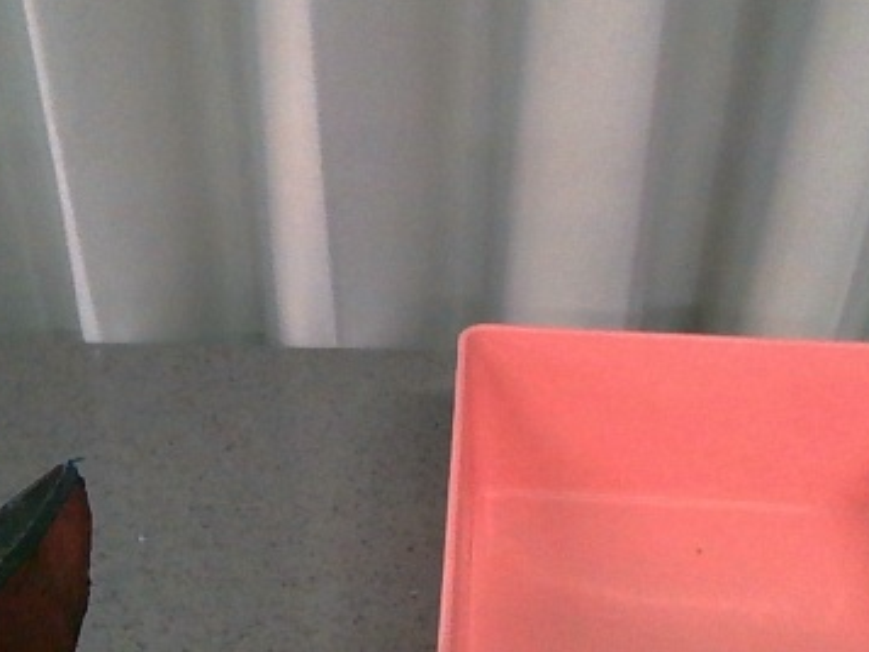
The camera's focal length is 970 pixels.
**Is the bin at (x=711, y=606) on the left or right of the gripper as seen in the photo?**
right

**What's the approach-axis offset to the bin at (x=711, y=606) from the fingertips in inches? A rough figure will do. Number only.**
10

**How much should the hand move up or down, in its own frame, to line up with the bin at (x=711, y=606) in inches? A rough figure will do.**
12 down

